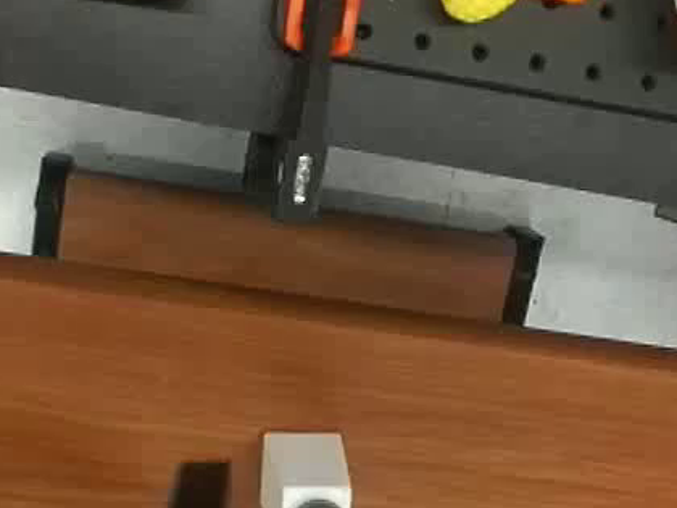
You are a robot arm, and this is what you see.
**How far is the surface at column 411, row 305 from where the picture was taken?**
about 1.207 metres

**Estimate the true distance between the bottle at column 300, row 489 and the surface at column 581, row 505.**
about 0.156 metres

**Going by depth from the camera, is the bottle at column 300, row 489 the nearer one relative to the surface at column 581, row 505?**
yep

